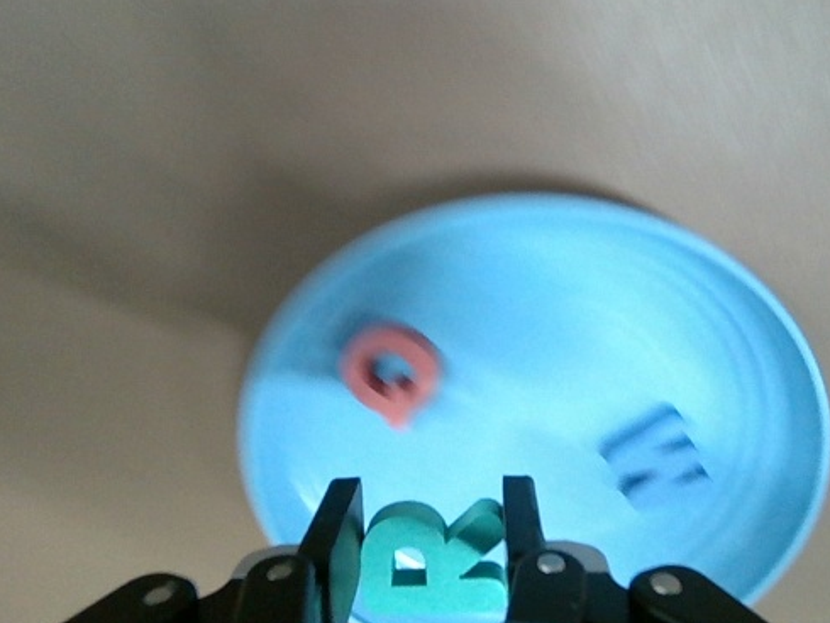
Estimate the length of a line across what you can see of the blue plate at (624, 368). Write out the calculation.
Real size ~ 18.3 cm
Edges: (258, 348), (828, 419)
Size in the image = sqrt((828 - 258)**2 + (419 - 348)**2) = 574 px
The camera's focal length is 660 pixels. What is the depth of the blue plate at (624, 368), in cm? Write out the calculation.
Depth = focal length * real size / size in the image = 660 * 18.3 / 574 = 21.0 cm
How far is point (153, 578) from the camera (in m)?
0.11
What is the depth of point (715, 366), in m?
0.22
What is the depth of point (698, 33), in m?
0.19
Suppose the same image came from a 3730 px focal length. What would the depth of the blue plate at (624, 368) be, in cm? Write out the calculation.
Depth = focal length * real size / size in the image = 3730 * 18.3 / 574 = 118.9 cm
